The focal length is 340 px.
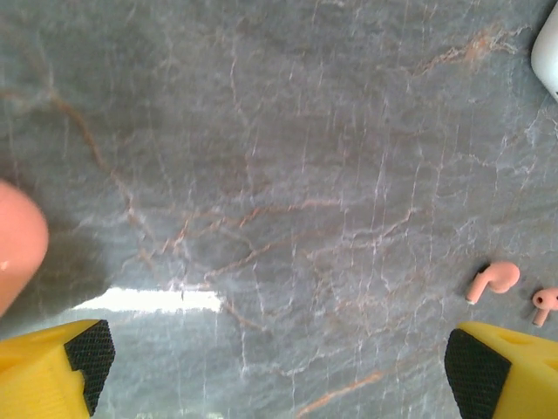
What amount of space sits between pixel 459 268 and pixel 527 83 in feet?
0.321

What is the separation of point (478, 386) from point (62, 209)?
0.370ft

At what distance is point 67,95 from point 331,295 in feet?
0.396

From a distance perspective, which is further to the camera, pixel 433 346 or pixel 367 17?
pixel 433 346

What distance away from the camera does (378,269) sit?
0.159m

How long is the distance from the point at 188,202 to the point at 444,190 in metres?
0.119

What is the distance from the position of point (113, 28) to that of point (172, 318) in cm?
9.0

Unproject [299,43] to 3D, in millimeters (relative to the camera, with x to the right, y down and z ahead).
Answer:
(8, -52, 106)

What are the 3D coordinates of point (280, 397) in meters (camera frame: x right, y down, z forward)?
(0.003, 0.087, 0.159)

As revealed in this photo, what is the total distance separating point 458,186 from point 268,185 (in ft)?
0.332

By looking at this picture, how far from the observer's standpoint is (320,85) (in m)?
0.114

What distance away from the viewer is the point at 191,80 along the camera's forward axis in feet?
0.316

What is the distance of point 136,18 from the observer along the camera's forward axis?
0.282 ft

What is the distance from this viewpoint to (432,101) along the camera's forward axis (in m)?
0.139

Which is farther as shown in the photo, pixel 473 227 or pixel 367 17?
pixel 473 227

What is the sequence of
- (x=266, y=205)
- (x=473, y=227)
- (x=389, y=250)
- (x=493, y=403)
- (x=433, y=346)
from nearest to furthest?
(x=493, y=403) < (x=266, y=205) < (x=389, y=250) < (x=473, y=227) < (x=433, y=346)

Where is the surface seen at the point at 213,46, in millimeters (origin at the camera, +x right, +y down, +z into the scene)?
(-17, -46, 96)

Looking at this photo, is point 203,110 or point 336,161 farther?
point 336,161

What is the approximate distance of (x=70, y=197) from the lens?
9.3 centimetres

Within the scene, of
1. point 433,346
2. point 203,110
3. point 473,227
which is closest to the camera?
point 203,110

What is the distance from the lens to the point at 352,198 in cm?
13.7

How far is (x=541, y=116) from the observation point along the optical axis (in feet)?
0.575

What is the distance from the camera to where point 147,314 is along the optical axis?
0.115 metres
